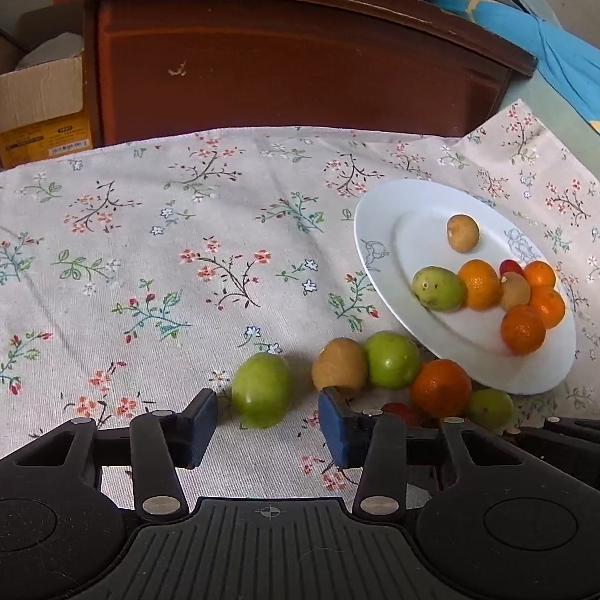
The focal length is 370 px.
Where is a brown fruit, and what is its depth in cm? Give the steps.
Pixel: (340, 365)
Edge pixels: (312, 365), (367, 365)
Apparent span = 367 − 312 = 55 px
Actual span ≈ 2.7 cm
Depth = focal length × actual span ÷ apparent span = 370 × 2.7 ÷ 55 = 18.2 cm
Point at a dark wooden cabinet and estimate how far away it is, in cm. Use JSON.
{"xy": [295, 63], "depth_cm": 27.0}
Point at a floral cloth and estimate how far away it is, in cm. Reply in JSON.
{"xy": [121, 272], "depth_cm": 20.9}
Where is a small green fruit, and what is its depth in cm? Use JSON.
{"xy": [489, 408], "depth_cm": 16.8}
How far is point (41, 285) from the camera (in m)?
0.19
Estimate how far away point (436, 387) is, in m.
0.17
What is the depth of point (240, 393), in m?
0.16
